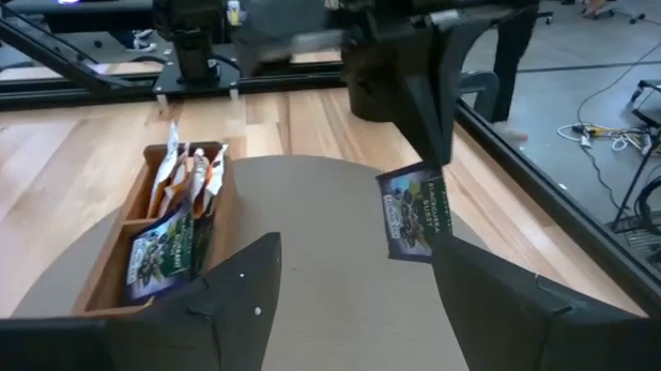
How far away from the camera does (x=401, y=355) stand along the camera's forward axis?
23.5 cm

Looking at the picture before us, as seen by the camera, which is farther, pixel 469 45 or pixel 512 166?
pixel 512 166

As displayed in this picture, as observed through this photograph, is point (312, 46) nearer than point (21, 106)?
Yes

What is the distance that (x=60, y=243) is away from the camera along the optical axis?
1.011ft

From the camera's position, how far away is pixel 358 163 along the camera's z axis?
41.2 cm

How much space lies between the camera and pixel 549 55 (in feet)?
10.553

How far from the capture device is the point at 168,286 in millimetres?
210

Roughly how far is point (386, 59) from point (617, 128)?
2669 mm

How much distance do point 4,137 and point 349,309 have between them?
0.499 m

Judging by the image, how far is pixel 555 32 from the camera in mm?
3760

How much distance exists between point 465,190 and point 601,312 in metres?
0.330

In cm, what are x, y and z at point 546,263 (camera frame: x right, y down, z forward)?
(18.7, 6.8, 29.9)

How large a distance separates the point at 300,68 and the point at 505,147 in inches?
14.02

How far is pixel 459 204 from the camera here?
35.6 centimetres

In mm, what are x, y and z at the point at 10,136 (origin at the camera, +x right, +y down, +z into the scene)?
(-418, -64, 447)

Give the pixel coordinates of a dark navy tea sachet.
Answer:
[415,212]

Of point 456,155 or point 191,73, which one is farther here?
point 191,73

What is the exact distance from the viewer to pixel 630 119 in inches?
88.84
